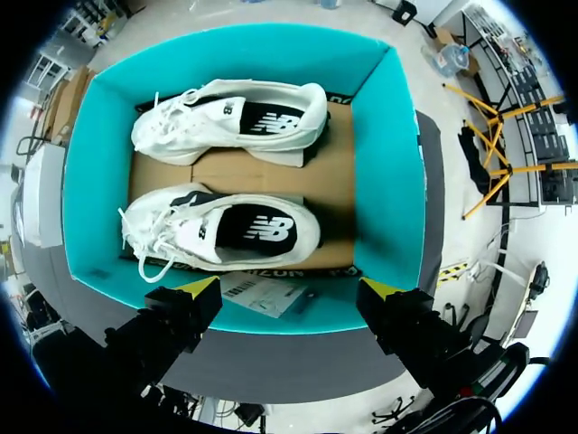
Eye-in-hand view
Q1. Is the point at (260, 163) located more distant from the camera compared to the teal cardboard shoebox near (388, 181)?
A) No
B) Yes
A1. B)

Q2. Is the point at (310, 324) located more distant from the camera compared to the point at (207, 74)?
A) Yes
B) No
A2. B)

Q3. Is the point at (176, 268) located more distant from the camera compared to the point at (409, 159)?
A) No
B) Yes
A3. B)

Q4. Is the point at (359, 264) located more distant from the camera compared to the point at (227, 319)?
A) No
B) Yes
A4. B)

